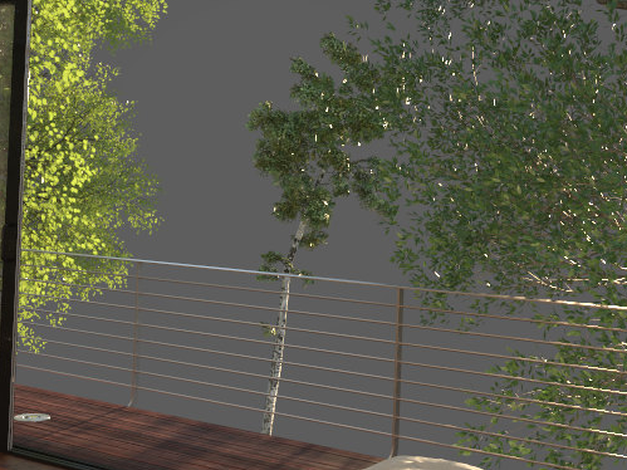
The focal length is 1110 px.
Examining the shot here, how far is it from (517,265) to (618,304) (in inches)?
147

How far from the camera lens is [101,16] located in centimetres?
1507

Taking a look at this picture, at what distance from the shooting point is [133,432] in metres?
5.42

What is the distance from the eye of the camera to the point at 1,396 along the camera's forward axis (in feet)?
16.5

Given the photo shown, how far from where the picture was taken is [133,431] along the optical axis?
544cm

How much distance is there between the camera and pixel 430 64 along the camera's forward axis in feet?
36.6

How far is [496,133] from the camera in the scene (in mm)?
8702

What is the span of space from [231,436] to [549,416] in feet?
13.2

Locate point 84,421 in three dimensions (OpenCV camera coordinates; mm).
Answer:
(-1117, 907, 5635)

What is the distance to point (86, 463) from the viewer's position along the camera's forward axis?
15.9ft

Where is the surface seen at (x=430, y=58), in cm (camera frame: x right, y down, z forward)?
(115, -173, 1077)

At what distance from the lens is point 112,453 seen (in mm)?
5032

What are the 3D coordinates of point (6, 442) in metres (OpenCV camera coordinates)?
(-1.33, 0.90, 5.02)

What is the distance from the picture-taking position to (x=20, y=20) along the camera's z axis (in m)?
4.95

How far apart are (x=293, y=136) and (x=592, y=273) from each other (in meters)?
14.8
